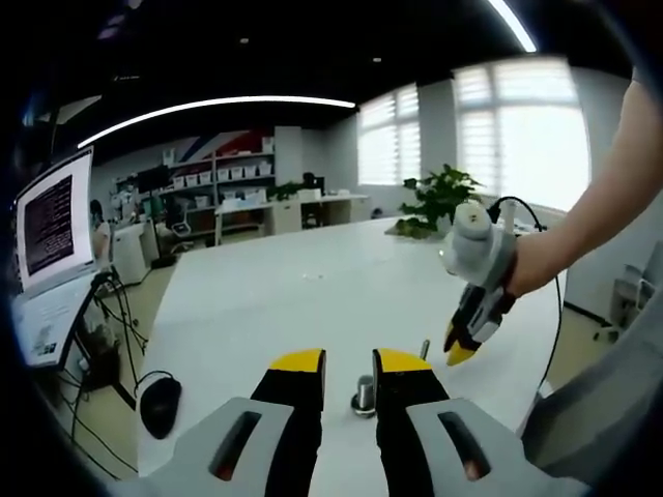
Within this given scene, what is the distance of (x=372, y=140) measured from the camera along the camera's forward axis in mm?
4092

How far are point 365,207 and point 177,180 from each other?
4.706m

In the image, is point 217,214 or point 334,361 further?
point 217,214

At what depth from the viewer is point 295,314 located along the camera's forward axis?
45.8 centimetres

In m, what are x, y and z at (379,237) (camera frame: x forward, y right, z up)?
(1.055, 0.161, 0.074)

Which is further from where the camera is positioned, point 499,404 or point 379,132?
point 379,132

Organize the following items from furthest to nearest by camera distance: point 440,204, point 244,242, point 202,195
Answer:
point 202,195
point 244,242
point 440,204

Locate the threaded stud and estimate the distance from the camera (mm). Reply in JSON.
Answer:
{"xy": [364, 391], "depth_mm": 211}

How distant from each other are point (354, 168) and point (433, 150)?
236.4 cm

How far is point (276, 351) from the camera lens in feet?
1.125

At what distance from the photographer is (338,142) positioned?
517.3 centimetres

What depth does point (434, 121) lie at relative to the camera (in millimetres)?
2542

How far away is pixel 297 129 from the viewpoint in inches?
211.26

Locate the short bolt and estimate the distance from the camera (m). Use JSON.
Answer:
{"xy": [423, 348], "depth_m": 0.281}

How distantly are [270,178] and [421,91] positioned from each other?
4.201 metres

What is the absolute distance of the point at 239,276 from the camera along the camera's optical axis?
63.8 centimetres

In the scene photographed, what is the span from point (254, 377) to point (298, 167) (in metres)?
6.031

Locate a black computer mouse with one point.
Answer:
(161, 391)

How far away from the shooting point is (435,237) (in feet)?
3.426

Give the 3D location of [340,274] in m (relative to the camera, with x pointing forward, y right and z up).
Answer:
(0.653, -0.018, -0.066)
